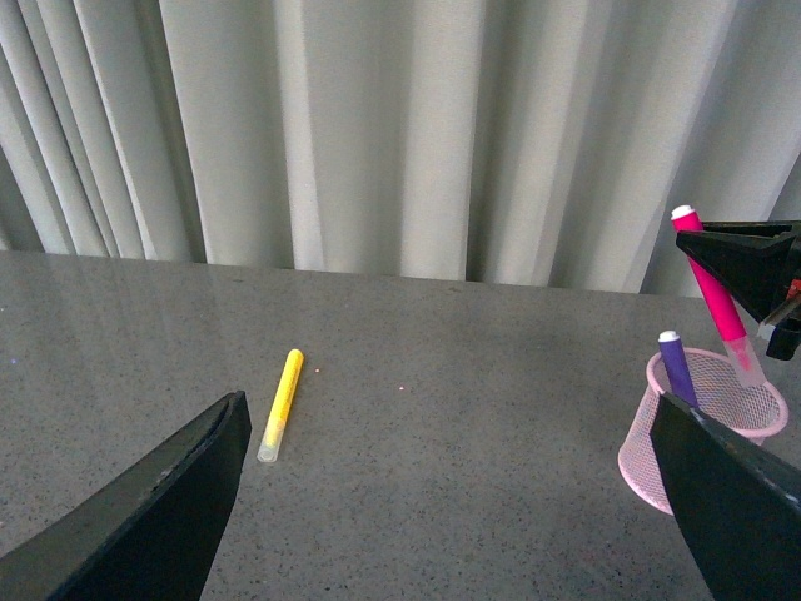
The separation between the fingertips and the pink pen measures 321 mm.
